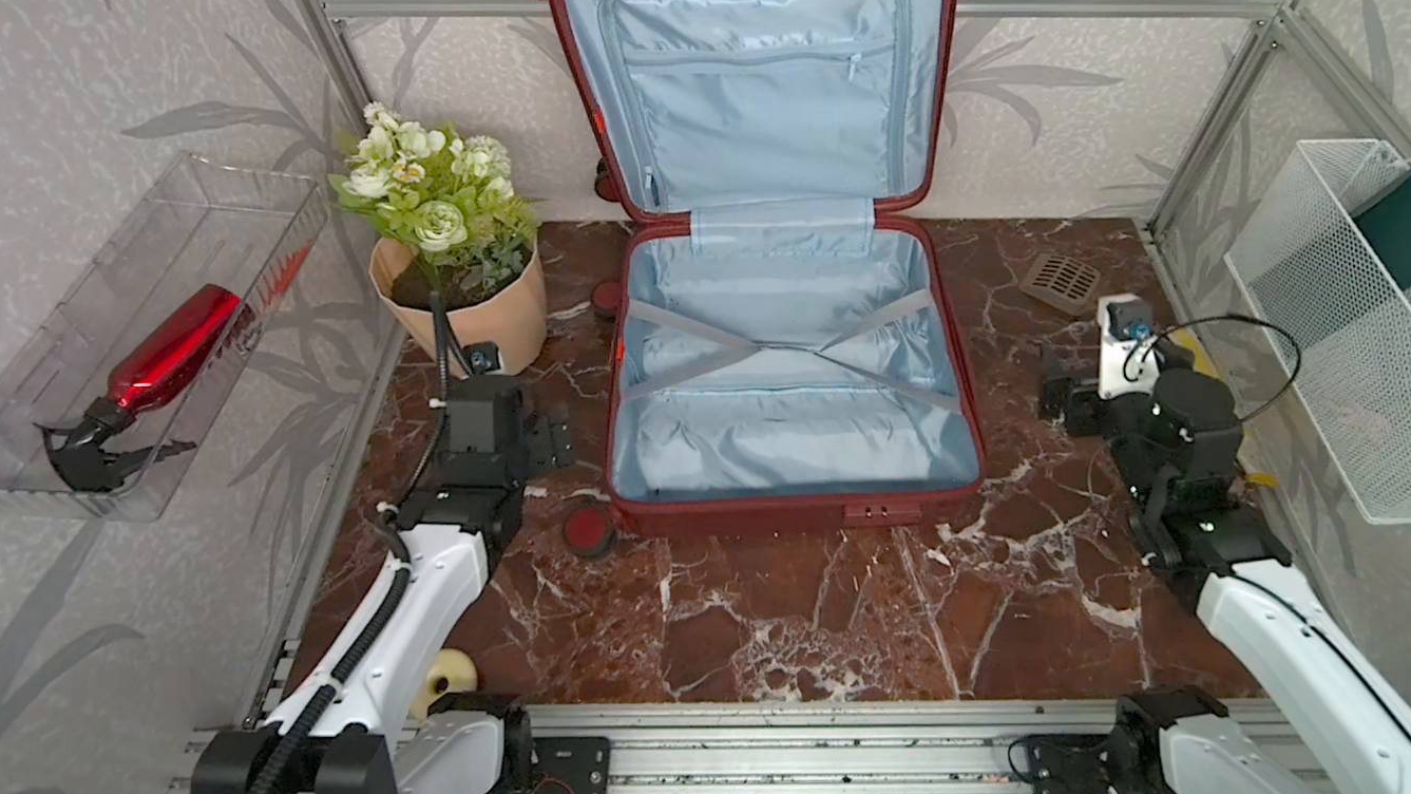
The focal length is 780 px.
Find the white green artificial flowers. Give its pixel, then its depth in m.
(482, 225), 0.980 m
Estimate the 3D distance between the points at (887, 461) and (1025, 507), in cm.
17.2
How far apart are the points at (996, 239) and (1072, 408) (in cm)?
53.2
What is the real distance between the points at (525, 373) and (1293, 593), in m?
0.871
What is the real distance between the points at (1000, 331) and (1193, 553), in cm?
55.1
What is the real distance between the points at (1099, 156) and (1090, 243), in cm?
13.4
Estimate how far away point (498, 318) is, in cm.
91.2
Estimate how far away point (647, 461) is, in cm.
95.7
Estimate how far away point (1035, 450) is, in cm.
98.4
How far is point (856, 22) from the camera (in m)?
0.839
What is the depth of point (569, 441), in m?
0.813
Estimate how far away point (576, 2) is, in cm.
82.6
